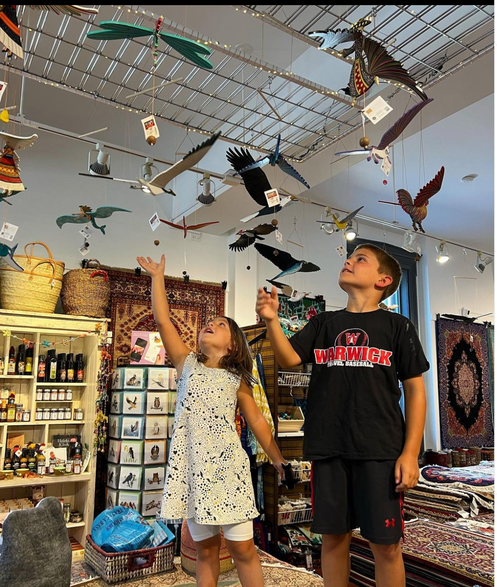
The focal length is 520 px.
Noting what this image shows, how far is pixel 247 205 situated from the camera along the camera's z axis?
15.8 ft

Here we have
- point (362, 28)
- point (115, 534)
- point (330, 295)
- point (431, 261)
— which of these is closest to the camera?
point (362, 28)

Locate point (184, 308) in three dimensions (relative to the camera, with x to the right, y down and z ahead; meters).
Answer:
(-0.63, 0.15, 5.18)

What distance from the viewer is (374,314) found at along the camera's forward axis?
1886mm

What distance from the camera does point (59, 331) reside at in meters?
4.05

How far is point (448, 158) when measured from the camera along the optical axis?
15.8 feet

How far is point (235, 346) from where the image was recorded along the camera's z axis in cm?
246

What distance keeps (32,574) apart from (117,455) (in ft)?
5.78

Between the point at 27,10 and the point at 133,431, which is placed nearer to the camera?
the point at 27,10

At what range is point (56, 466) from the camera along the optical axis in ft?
12.9

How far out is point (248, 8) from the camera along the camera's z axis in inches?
92.2

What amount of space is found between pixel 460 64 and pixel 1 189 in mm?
2502

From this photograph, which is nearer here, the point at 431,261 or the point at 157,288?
the point at 157,288

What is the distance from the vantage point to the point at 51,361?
13.6ft

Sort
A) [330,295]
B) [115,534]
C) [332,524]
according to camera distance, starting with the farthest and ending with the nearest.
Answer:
[330,295] → [115,534] → [332,524]

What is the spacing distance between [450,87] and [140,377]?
3054 mm

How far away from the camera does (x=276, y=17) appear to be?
3.06 meters

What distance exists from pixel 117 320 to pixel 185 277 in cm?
81

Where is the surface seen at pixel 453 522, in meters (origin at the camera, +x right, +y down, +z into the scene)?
(1.60, 1.79, 4.07)

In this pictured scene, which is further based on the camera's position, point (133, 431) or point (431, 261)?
point (431, 261)

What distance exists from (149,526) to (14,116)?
273 cm

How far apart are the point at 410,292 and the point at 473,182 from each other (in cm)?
213

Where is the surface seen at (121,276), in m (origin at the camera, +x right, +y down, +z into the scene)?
(-1.18, -0.15, 4.86)
